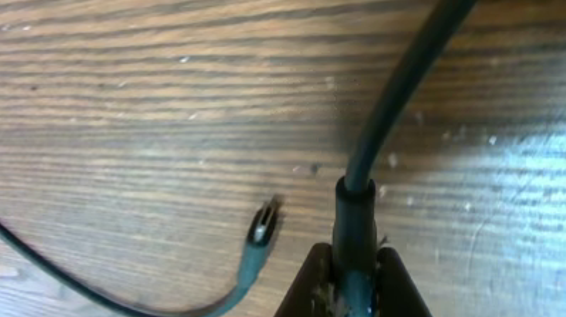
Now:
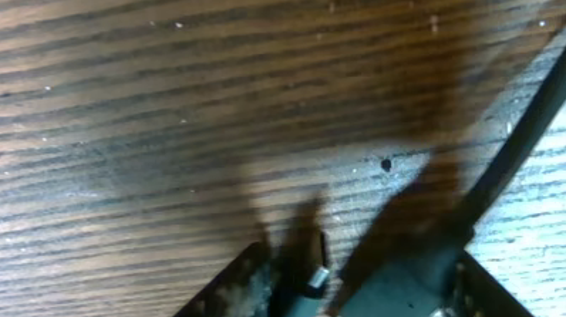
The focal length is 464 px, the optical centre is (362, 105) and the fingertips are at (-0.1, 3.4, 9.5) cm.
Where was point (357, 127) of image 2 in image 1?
[294, 139]
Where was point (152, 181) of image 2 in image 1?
[179, 150]
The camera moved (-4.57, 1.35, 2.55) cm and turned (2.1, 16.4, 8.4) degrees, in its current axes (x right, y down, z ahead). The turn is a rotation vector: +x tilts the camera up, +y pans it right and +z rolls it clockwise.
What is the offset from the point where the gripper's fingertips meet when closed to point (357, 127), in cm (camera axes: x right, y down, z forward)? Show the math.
Match in image 1: (294, 139)
Lens distortion: small
Corrected for the turn = (294, 139) rotated by (-2.1, -16.4, -8.4) degrees = (156, 181)
Disparity in x = 156 - 357 = -201 px
Pixels from centre = 156 - 362 = -206 px
Depth = (focal length · move right - pixels from centre · move ahead) / disparity = (464 · (-4.57) - (-206) · 2.55) / (-201) = (-2120.48 - (-525.3)) / (-201) = -1595.18 / (-201) = 7.9 cm
Right of the camera = (x - centre x) · depth / focal length = (357 - 362) · 7.9 / 464 = -0.1 cm
Down from the camera = (y - centre y) · depth / focal length = (127 - 105) · 7.9 / 464 = 0.4 cm
Offset = (right, down, depth) - fingertips = (-0.1, 0.4, 7.9) - (-0.1, 3.4, 9.5) = (0.0, -3.0, -1.6) cm
Would the fingertips close on that exact spot? no
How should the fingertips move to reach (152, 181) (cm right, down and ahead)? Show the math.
Match in image 1: (179, 150)
Lens distortion: small
Corrected for the turn = (179, 150) rotated by (-2.1, -16.4, -8.4) degrees = (12, 219)
Disparity in x = 12 - 152 = -140 px
Pixels from centre = 12 - 362 = -350 px
Depth = (focal length · move right - pixels from centre · move ahead) / disparity = (464 · (-4.57) - (-350) · 2.55) / (-140) = (-2120.48 - (-892.5)) / (-140) = -1227.98 / (-140) = 8.8 cm
Right of the camera = (x - centre x) · depth / focal length = (152 - 362) · 8.8 / 464 = -4.0 cm
Down from the camera = (y - centre y) · depth / focal length = (181 - 105) · 8.8 / 464 = 1.4 cm
Offset = (right, down, depth) - fingertips = (-4.0, 1.4, 8.8) - (-0.1, 3.4, 9.5) = (-3.9, -2.0, -0.7) cm
Would the fingertips close on that exact spot? no
